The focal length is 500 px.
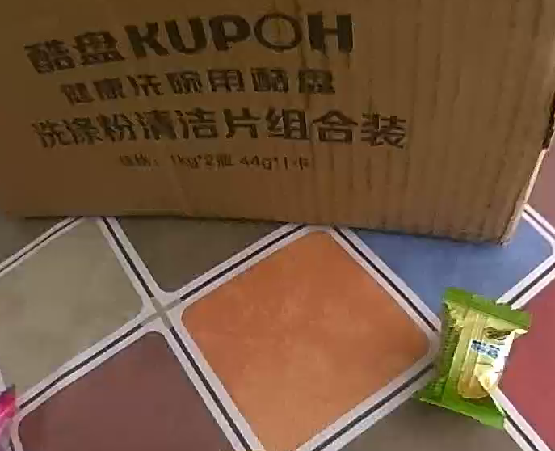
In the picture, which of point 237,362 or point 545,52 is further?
point 237,362

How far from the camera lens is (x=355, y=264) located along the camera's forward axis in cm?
18.8

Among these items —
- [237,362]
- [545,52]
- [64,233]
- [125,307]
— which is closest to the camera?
[545,52]

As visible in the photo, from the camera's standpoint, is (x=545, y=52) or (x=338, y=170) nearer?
(x=545, y=52)

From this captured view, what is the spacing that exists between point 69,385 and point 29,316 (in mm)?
43

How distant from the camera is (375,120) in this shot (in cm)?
15.1

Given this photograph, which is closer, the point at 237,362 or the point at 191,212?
the point at 237,362

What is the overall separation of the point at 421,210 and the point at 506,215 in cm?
3.2

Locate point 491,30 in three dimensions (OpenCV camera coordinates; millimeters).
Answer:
(56, -55, 117)

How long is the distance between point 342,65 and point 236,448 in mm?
120

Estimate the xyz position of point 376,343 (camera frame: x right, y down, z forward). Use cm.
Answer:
(3.4, 3.9, 16.4)

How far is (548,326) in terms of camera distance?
0.532ft

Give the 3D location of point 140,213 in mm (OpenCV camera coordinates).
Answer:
(-59, -7, 213)

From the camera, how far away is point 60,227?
222mm

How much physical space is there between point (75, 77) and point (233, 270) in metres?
0.093

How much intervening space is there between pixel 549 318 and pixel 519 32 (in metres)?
0.104

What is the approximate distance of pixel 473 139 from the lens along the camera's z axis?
147 mm

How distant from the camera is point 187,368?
0.542ft

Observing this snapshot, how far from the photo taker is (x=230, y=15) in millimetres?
131

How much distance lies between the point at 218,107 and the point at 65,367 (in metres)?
0.110

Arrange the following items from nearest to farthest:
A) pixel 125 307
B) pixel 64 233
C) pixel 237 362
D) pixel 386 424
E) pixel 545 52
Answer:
pixel 545 52 → pixel 386 424 → pixel 237 362 → pixel 125 307 → pixel 64 233

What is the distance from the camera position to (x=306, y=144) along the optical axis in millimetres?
165

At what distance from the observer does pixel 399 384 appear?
0.153 meters
